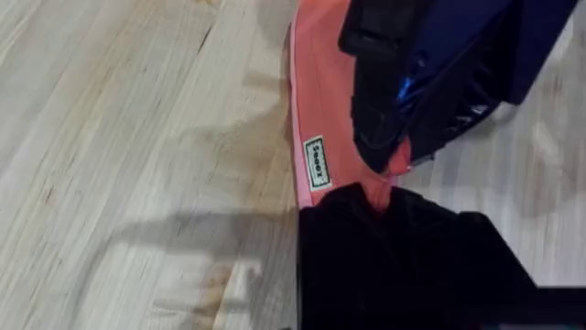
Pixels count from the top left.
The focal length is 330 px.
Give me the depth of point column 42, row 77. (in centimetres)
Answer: around 26.8 centimetres
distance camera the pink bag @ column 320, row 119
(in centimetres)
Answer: around 20.9 centimetres
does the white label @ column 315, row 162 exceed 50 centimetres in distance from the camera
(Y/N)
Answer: N
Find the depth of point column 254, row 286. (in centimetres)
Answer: around 25.0 centimetres
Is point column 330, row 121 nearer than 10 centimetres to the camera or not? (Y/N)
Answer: N
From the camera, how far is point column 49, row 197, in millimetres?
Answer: around 247 millimetres
